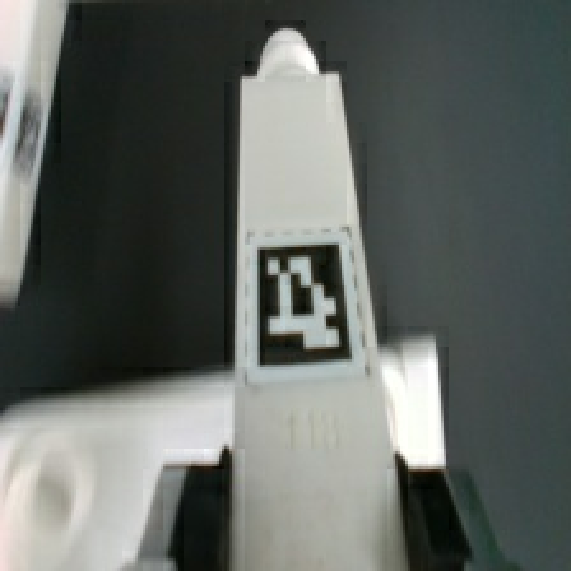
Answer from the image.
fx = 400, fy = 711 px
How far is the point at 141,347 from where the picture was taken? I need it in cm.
23.6cm
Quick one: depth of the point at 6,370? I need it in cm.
22.3cm
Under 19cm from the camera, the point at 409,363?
no
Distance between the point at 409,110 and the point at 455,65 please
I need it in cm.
3.9cm
